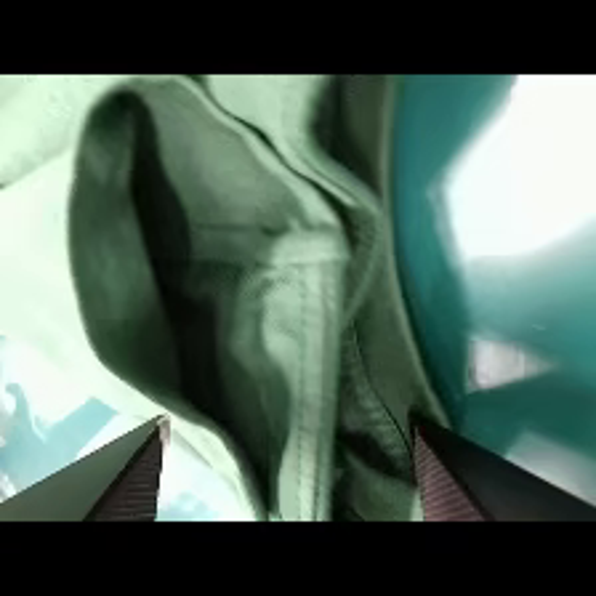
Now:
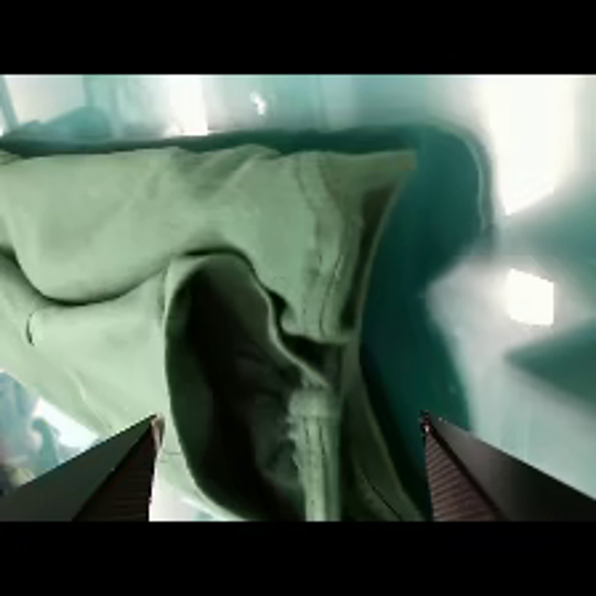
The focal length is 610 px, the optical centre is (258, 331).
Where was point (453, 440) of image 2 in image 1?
on the gripper
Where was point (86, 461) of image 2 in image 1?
on the gripper
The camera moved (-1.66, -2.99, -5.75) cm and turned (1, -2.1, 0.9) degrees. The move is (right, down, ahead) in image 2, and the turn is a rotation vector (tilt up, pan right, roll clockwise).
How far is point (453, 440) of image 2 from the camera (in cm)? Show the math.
Same point in image 1: it moves with the camera, so can't triangulate
Estimated depth ~ 17.0 cm
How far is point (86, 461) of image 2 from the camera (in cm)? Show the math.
Same point in image 1: it moves with the camera, so can't triangulate
Estimated depth ~ 15.8 cm
